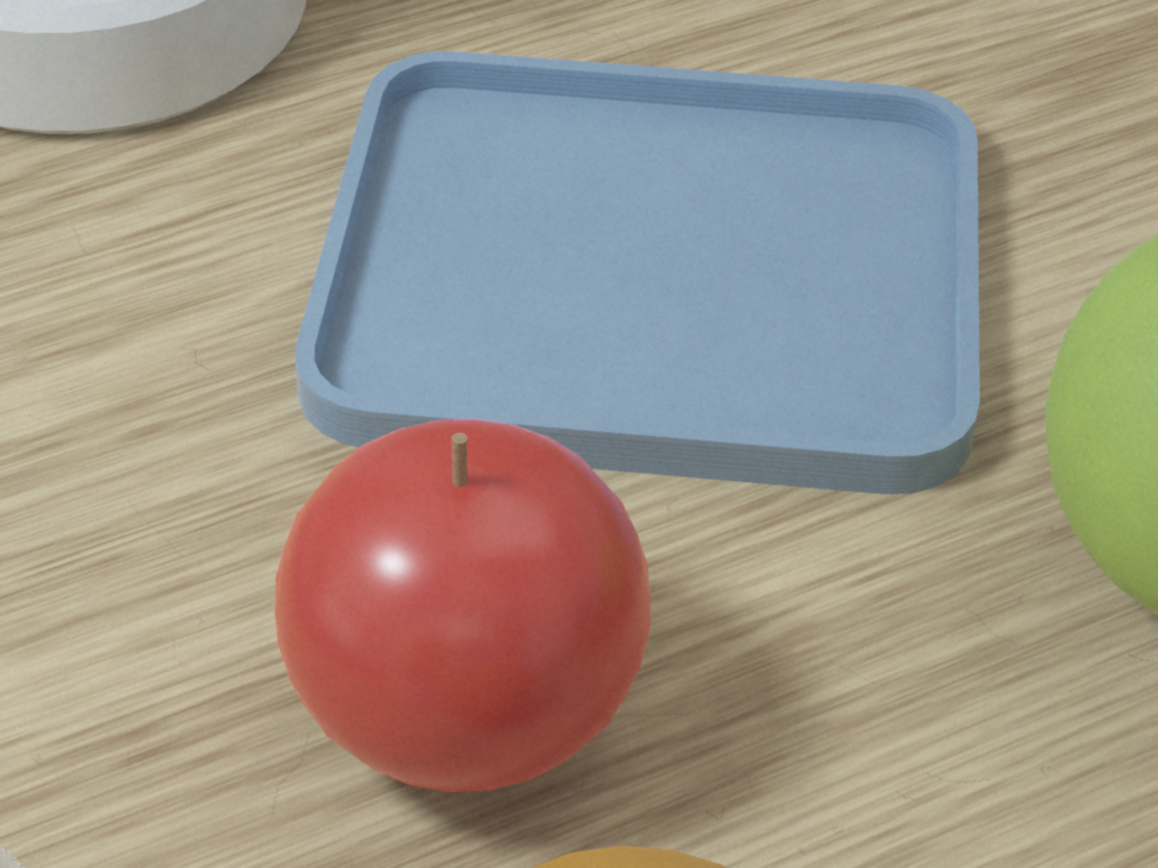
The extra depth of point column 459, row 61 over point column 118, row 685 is 0.12 m.
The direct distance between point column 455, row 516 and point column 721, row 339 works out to 0.13 m.
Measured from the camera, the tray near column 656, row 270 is 0.55 m away.
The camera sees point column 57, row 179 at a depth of 0.57 m.
